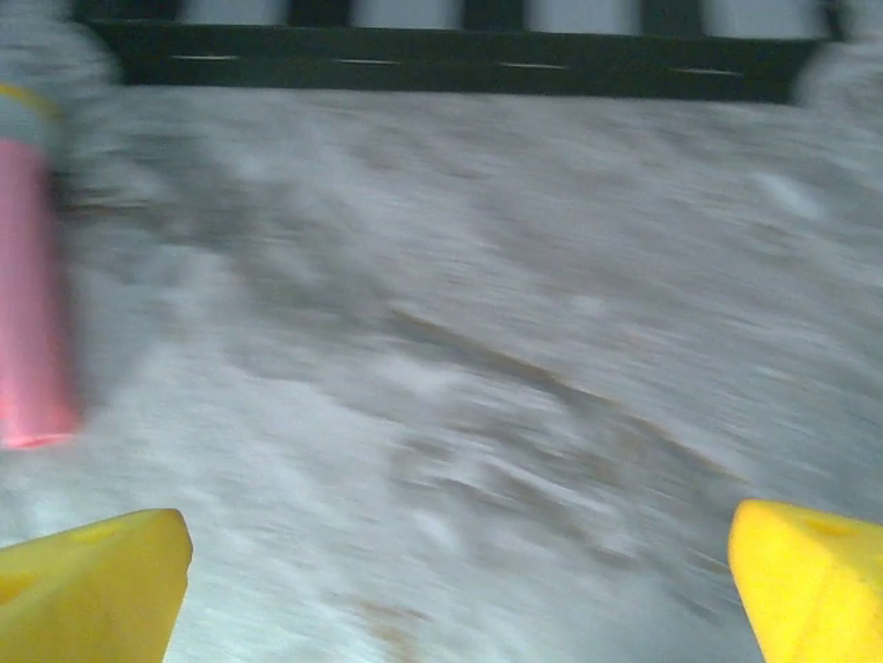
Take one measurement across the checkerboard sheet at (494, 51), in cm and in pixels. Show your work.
Real size: about 33.0 cm
Edge pixels: (115, 51), (816, 51)
Size in the image = 816 - 115 = 701 px
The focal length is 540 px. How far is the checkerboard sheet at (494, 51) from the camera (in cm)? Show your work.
Depth = focal length * real size / size in the image = 540 * 33.0 / 701 = 25.4 cm
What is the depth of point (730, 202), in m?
0.258
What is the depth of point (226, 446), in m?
0.229
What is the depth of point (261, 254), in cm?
25.5
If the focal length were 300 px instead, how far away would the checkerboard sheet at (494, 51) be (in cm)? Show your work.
Depth = focal length * real size / size in the image = 300 * 33.0 / 701 = 14.1 cm
